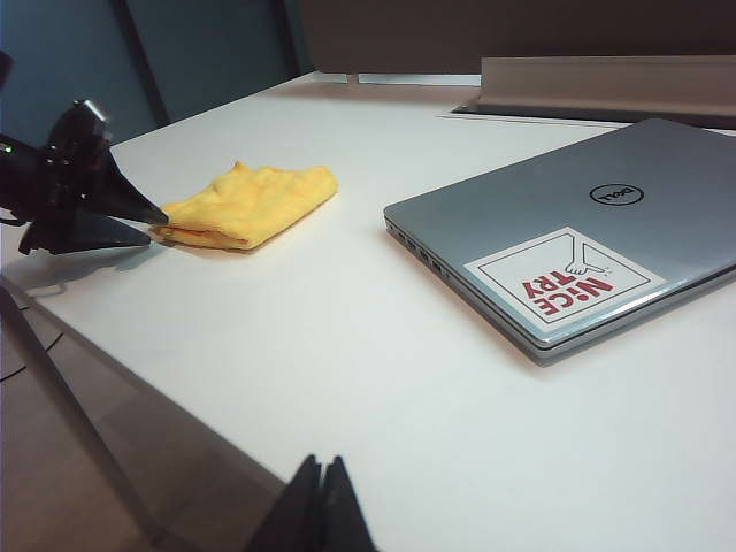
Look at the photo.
* **the spot at (406, 381) z distance from camera:** 0.313 m
* **range to the spot at (695, 174):** 0.438 m
* **viewer distance to the spot at (407, 329):** 0.354 m
* **depth reading for the spot at (533, 24):** 0.741 m
